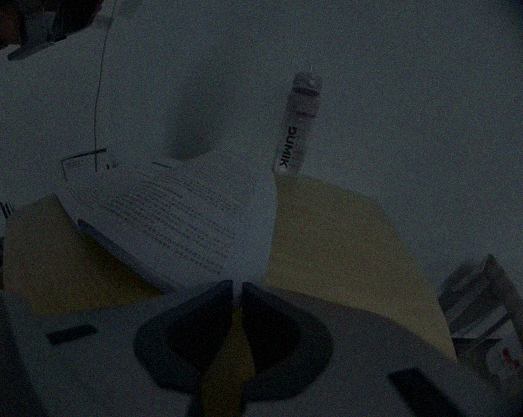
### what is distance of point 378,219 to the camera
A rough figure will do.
32cm.

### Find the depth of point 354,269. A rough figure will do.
17cm.

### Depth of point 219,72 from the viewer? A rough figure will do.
42cm.

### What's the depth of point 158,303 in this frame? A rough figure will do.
6cm.

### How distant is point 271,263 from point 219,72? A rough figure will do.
61cm.

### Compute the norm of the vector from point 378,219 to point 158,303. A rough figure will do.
41cm.

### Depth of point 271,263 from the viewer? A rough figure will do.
16cm.

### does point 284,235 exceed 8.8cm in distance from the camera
Yes.

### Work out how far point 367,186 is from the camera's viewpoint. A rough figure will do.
45cm.

